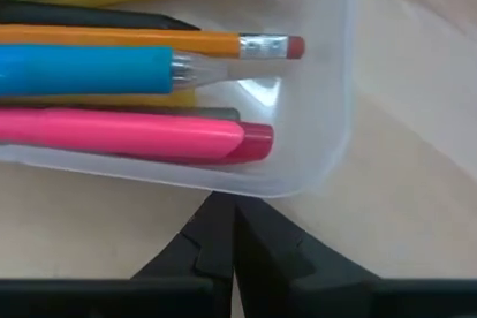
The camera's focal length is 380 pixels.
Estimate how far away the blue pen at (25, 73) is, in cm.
9.9
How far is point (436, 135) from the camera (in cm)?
11.1
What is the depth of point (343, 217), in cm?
10.6
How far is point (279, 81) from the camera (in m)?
0.12
